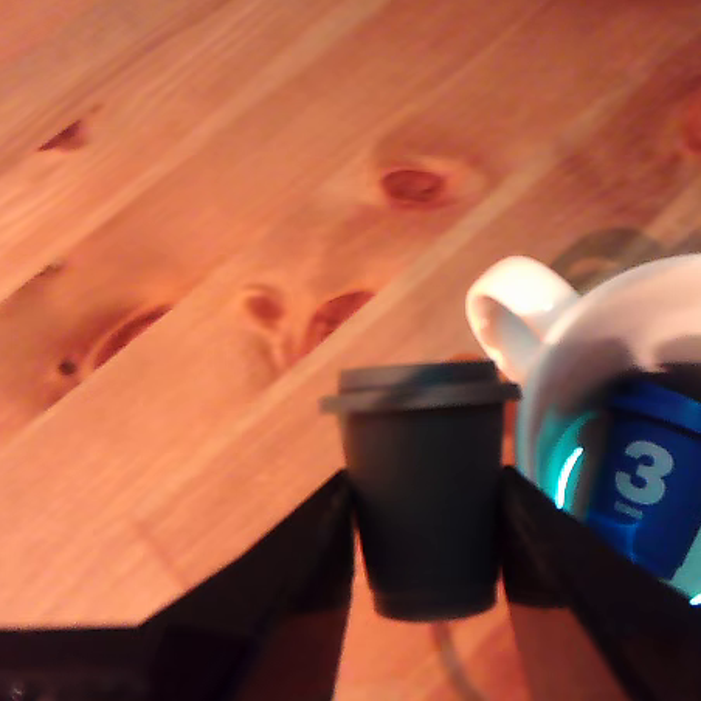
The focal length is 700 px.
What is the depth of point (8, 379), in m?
0.239
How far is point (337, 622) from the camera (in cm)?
10.6
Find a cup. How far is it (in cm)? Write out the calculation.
Pixel: (424, 425)
Opposite edges: (418, 365), (432, 619)
Size in pixels = √((432 - 418)² + (619 - 365)²) = 254 px
Actual size ≈ 4.2 cm
Depth = focal length × actual size / size in pixels = 700 × 4.2 / 254 = 11.6 cm
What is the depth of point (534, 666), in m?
0.100
